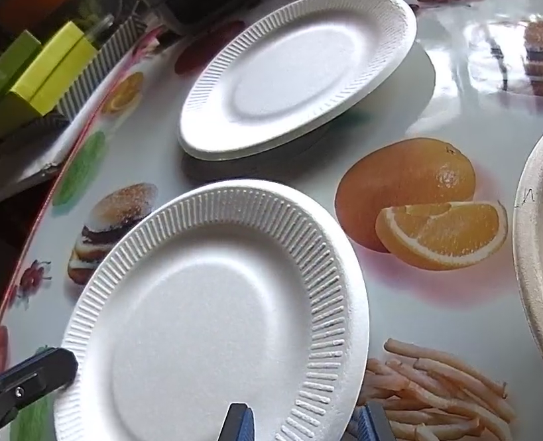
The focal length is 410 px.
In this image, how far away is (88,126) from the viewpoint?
1.486 feet

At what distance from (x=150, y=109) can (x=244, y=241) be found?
243mm

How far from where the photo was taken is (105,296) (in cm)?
21.1

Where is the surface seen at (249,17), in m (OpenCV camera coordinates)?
(-0.025, -0.213, 0.388)

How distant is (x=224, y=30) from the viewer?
398mm

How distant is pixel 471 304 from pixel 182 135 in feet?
0.70

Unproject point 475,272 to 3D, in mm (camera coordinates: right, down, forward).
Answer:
(76, 17, 139)

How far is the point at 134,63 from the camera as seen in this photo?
0.48 metres

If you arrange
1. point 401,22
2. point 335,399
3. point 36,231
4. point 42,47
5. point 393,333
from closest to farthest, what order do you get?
point 335,399 → point 393,333 → point 401,22 → point 36,231 → point 42,47

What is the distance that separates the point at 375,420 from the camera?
0.318 feet

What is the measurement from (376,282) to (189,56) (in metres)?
0.34

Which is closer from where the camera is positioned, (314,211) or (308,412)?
(308,412)

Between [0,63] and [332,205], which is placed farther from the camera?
[0,63]

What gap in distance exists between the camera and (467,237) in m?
0.15

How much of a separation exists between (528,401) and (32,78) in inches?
25.81

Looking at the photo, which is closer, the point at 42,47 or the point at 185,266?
the point at 185,266

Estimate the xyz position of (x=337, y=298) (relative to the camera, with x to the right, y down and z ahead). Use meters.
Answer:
(0.023, 0.027, 0.138)

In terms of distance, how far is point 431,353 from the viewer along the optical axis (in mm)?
130

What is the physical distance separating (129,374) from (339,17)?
0.892 ft

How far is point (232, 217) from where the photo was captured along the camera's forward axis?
0.19m

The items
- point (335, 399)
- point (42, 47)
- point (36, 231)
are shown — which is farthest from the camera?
point (42, 47)

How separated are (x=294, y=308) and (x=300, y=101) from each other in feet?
0.46

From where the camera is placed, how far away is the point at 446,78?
0.20 metres
